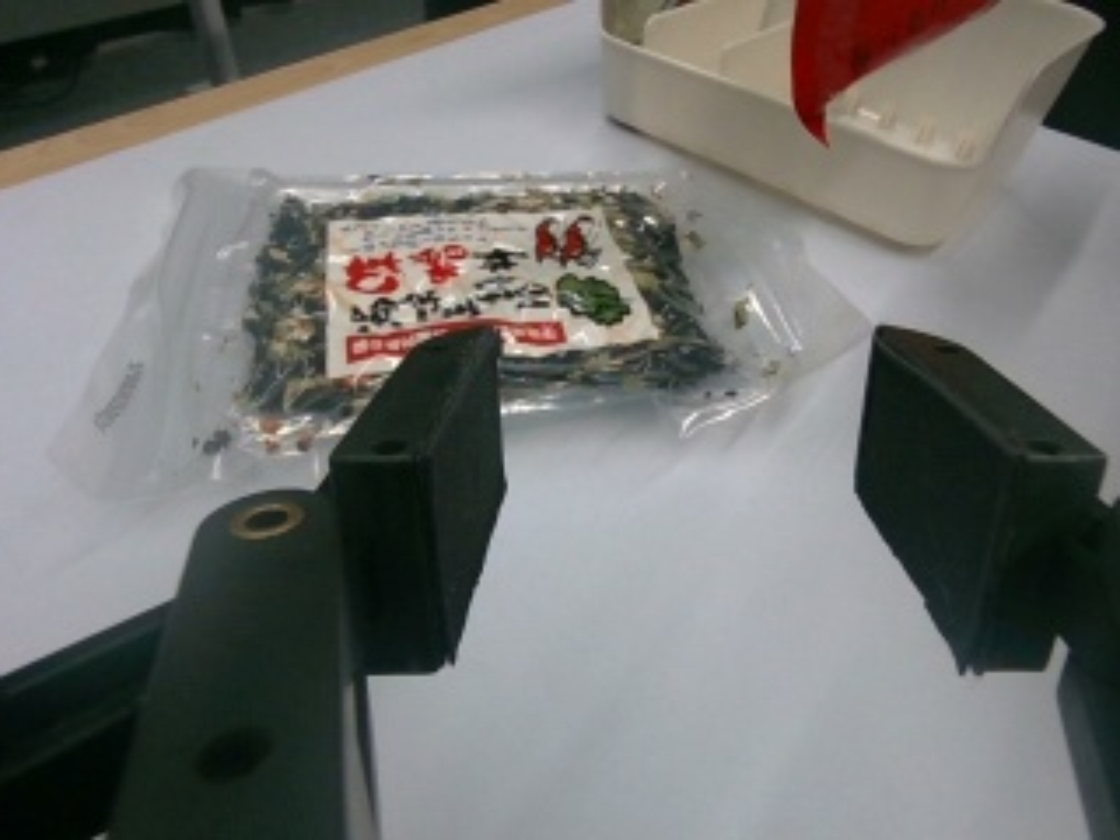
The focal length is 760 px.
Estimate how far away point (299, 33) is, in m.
2.049
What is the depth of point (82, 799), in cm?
6.4
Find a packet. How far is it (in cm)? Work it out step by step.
Pixel: (656, 302)
Edge pixels: (112, 337), (804, 265)
Span in the image = sqrt((804 - 112)^2 + (337 - 265)^2) = 696 px
Actual span: about 28.8 cm
Distance = focal length * actual span / span in the image = 760 * 28.8 / 696 = 31.4 cm
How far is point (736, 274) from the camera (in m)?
0.320
